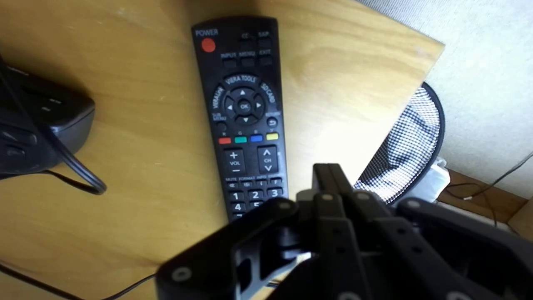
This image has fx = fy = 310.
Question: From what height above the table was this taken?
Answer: The camera is at 8 inches.

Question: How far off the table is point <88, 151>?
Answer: It's 0 inches up.

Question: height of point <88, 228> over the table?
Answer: Its height is 0 inches.

